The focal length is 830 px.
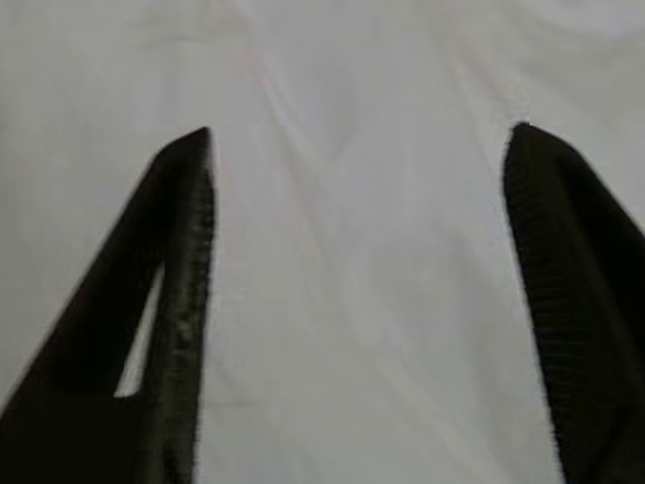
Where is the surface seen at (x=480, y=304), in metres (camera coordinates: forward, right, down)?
(0.362, 0.069, 0.027)

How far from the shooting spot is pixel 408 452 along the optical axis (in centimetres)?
35.4

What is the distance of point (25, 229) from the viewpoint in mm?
317

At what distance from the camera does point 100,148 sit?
32.4 cm

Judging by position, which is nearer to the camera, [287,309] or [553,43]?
[287,309]

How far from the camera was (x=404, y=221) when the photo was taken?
357mm

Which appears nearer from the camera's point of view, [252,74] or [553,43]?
[252,74]

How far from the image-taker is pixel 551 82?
416mm

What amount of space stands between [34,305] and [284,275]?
0.099 metres

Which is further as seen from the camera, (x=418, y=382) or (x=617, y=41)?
(x=617, y=41)

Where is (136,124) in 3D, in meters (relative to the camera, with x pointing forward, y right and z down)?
(0.329, -0.075, -0.048)

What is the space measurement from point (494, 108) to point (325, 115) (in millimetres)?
85

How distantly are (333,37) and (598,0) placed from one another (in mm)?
192

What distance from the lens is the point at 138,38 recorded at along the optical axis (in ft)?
1.115

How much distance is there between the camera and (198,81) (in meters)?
0.341

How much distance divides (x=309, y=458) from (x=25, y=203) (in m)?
0.151

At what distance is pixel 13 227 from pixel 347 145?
0.471ft

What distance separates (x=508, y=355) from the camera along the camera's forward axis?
0.369 meters

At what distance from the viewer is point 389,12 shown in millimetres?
393

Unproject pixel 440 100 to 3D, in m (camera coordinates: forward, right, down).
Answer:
(0.375, 0.054, -0.065)
